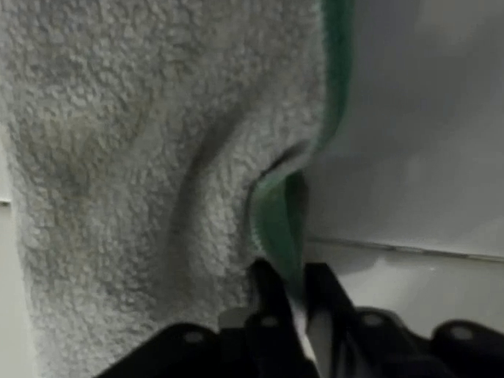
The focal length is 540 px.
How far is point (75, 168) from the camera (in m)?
0.154
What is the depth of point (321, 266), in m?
0.162
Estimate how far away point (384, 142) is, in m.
0.160
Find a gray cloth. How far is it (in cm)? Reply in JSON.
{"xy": [158, 60], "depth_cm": 14.3}
